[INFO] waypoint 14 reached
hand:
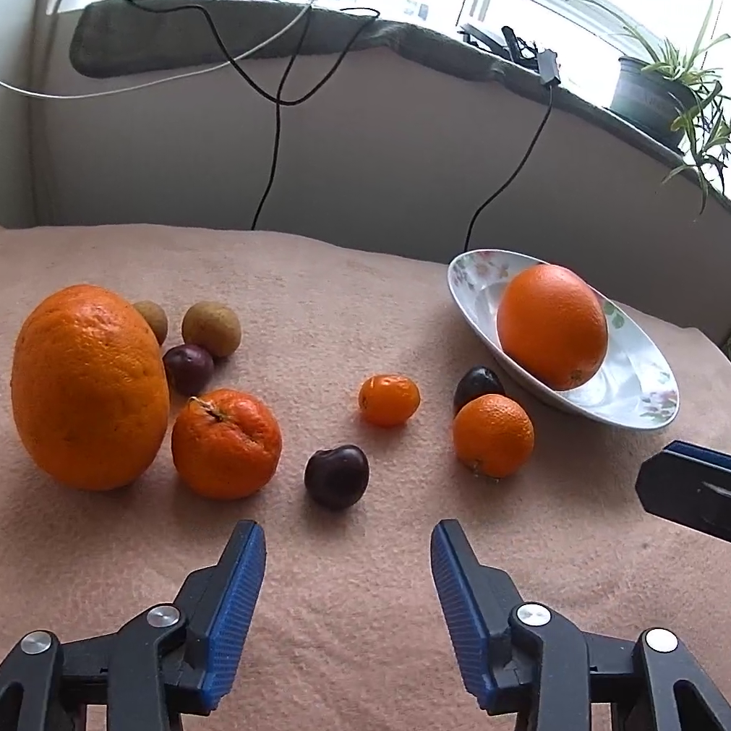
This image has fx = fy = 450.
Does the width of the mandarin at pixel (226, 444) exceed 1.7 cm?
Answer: yes
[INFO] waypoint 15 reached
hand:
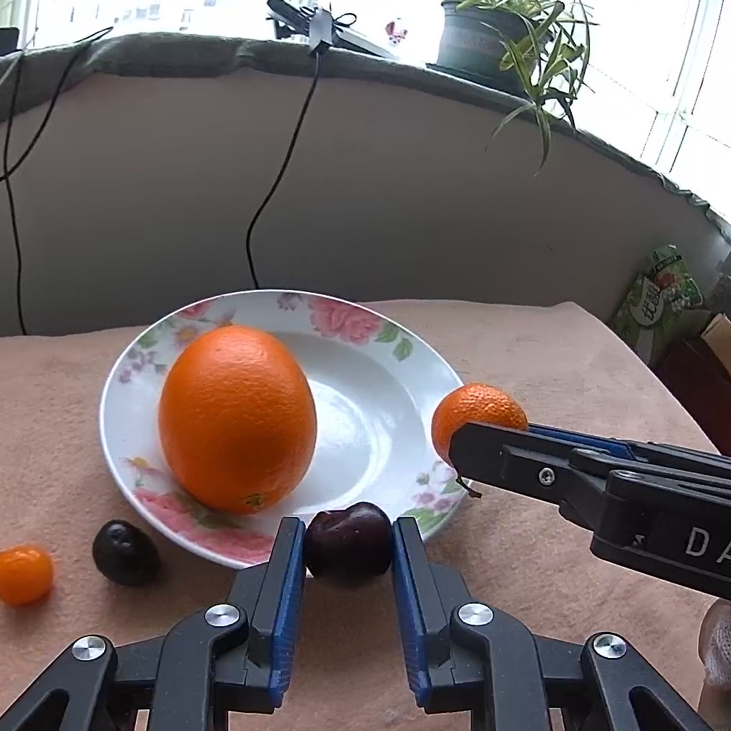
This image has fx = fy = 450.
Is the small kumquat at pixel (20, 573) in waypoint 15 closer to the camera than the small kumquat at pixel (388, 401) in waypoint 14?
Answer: yes
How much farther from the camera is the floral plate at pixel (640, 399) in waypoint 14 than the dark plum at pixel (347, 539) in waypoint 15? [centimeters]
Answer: 13.6 cm
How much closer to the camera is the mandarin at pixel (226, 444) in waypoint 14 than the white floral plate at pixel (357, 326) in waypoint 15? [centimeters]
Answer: 11.4 cm
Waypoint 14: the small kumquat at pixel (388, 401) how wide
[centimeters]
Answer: around 2.9 cm
